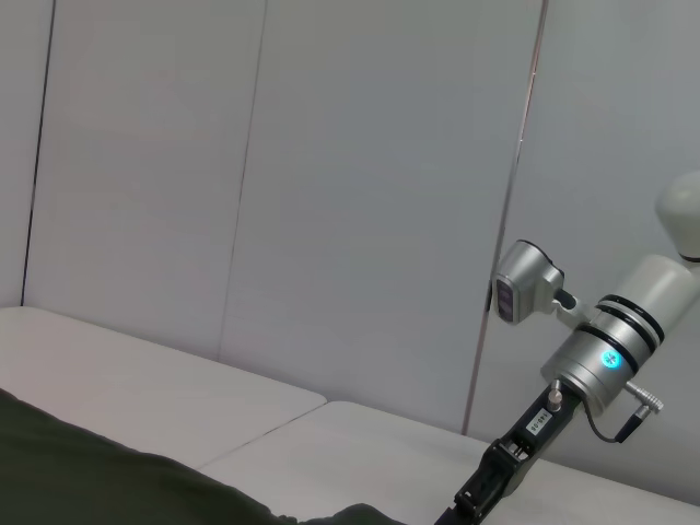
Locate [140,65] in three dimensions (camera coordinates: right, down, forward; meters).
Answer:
(-0.290, -0.290, 0.964)

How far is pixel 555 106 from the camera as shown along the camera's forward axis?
740 millimetres

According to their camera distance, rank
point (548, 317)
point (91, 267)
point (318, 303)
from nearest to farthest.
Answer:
1. point (548, 317)
2. point (318, 303)
3. point (91, 267)

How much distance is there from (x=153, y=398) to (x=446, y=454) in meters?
0.338

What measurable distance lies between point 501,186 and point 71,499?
538 mm

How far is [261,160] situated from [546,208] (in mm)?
376

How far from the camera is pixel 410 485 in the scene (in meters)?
0.648

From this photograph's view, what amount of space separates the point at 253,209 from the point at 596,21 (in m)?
0.474

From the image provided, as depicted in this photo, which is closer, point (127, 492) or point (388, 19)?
point (127, 492)

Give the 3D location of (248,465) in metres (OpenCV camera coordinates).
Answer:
(-0.089, 0.189, 0.636)

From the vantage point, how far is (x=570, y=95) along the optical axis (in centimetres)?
73.3

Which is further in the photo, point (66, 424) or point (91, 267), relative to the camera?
point (91, 267)

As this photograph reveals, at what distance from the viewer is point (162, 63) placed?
0.950 meters

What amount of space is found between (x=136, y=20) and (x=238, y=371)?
20.55 inches

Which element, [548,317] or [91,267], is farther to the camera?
[91,267]

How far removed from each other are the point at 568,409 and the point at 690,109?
37.1 cm

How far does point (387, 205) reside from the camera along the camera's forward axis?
0.828 m

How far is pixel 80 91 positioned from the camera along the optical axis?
39.82 inches

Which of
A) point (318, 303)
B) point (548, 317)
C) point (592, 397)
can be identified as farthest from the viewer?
point (318, 303)

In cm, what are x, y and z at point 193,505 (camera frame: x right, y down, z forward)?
(-12.0, 19.3, 54.0)

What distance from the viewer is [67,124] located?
1027mm

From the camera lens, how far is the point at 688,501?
714mm

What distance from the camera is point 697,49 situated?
0.683 meters
